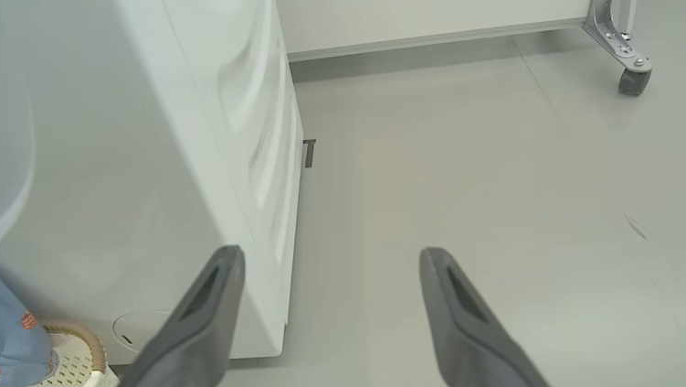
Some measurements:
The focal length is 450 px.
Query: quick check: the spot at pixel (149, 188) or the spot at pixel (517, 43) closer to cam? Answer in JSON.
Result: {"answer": "spot at pixel (149, 188)"}
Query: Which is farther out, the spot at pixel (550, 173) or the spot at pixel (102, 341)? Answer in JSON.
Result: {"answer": "spot at pixel (550, 173)"}
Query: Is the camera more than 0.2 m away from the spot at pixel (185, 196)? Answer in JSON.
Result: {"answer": true}
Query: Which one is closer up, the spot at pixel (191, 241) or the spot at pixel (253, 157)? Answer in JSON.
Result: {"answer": "spot at pixel (191, 241)"}
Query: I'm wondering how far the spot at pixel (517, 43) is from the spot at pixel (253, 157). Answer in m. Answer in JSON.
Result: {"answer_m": 0.880}
